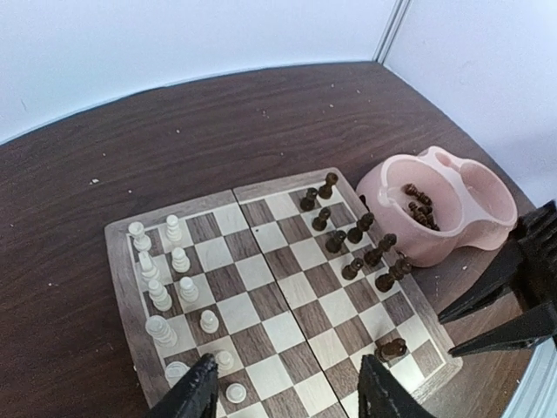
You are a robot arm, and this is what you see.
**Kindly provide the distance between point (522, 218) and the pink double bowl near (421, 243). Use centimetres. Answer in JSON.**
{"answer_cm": 14.7}

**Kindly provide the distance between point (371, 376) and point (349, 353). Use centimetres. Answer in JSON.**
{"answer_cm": 17.8}

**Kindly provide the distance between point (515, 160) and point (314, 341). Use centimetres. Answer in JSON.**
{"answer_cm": 66.6}

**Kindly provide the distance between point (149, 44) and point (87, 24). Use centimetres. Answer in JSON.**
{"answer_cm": 11.6}

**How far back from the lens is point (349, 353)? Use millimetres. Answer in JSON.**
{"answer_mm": 238}

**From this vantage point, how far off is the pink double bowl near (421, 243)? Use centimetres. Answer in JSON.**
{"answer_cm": 31.5}

